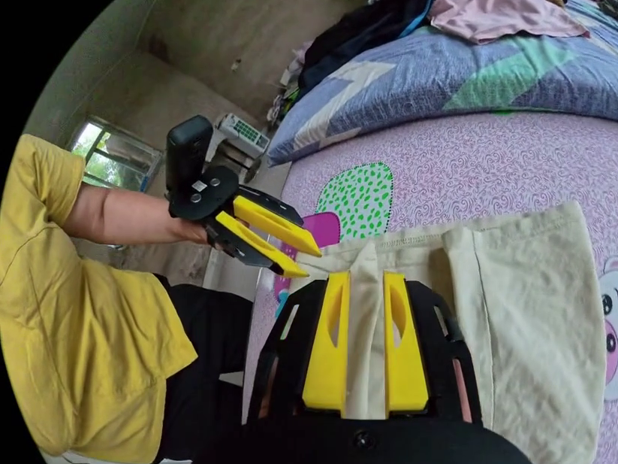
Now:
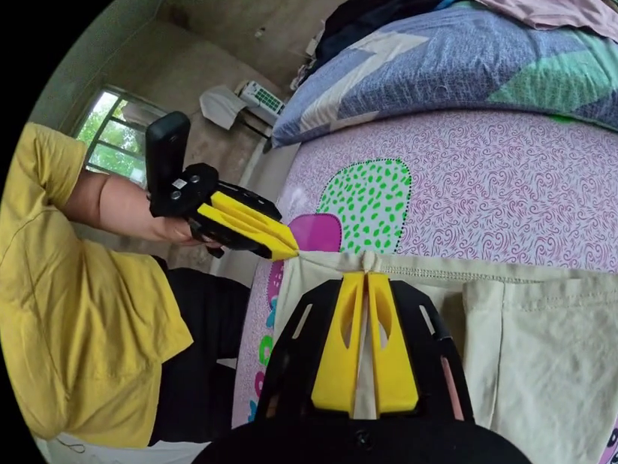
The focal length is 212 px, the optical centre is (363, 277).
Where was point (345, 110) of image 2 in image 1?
[332, 128]
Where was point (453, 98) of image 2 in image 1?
[418, 110]
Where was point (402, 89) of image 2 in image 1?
[378, 107]
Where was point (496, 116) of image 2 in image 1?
[452, 119]
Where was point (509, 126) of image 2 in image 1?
[462, 126]
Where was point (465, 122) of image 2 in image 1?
[429, 128]
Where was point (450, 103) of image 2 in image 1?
[416, 115]
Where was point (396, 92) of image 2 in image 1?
[373, 110]
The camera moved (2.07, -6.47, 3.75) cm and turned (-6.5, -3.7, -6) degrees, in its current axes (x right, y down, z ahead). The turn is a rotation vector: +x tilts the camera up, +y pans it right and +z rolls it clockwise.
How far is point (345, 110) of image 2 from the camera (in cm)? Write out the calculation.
Match in image 1: (332, 128)
Lens distortion: too large to triangulate
Depth by eye ≈ 35.8 cm
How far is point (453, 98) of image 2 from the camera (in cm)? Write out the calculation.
Match in image 1: (418, 110)
Lens distortion: too large to triangulate
Depth by eye ≈ 24.7 cm
